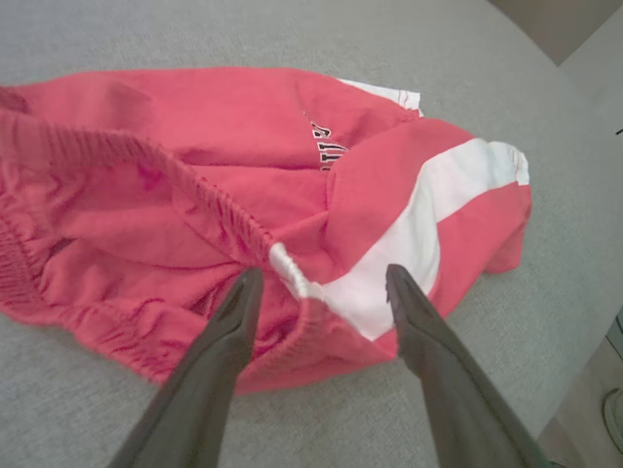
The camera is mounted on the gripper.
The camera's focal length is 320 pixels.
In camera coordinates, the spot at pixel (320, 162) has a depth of 7.0 inches.
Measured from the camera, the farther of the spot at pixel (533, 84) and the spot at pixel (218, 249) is the spot at pixel (533, 84).
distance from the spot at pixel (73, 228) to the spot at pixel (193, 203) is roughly 1.8 inches
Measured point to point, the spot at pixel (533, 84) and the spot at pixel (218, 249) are 18.4 inches apart.
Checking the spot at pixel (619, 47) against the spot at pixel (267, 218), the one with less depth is the spot at pixel (267, 218).
